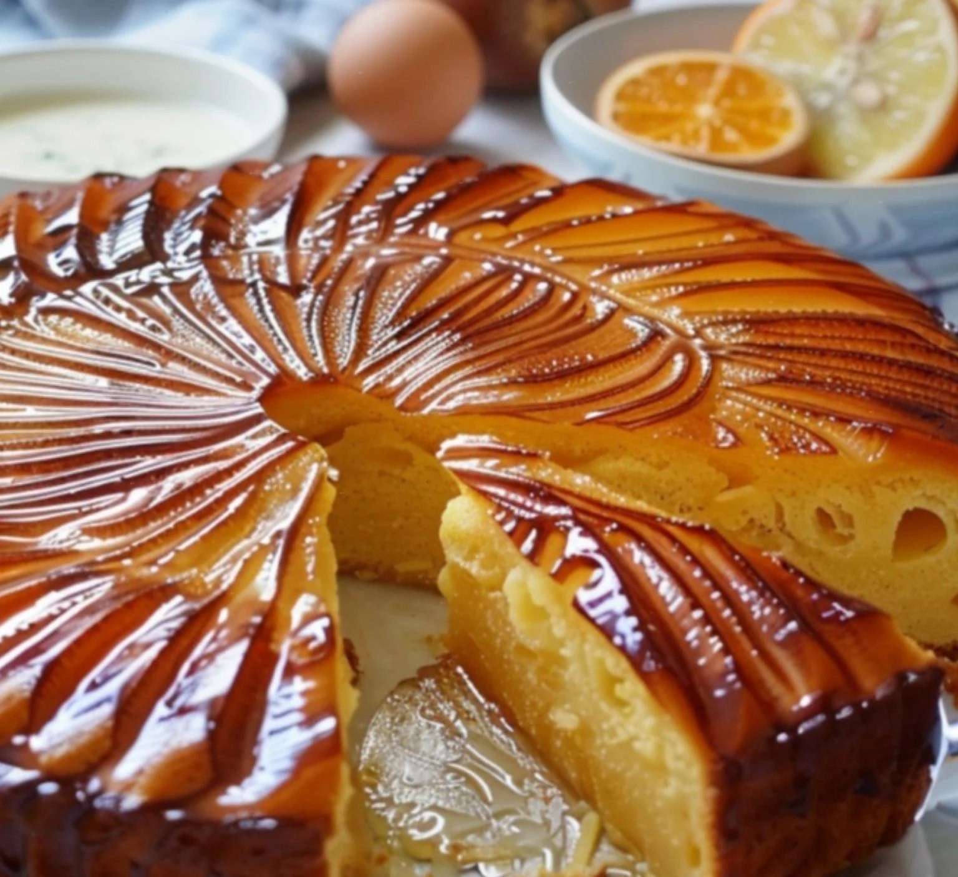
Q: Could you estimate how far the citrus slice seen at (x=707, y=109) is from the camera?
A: Estimated at 24.4 inches.
